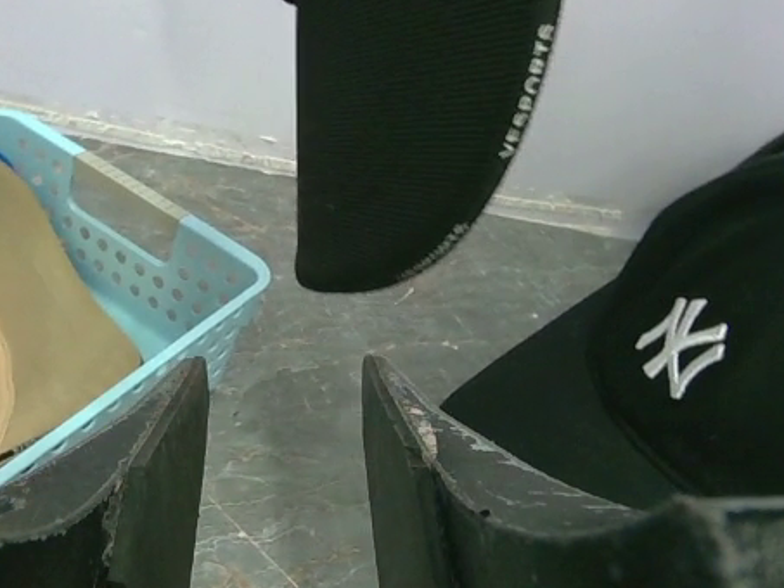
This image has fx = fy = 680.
Operator: The black hat at (689, 377) left of the hand? Return a boolean.
Robot: false
Operator: Would a 3 centimetres advance of the gripper leave its fingertips short of the spot where they're even with the black hat at (689, 377)? Return a boolean.
Robot: true
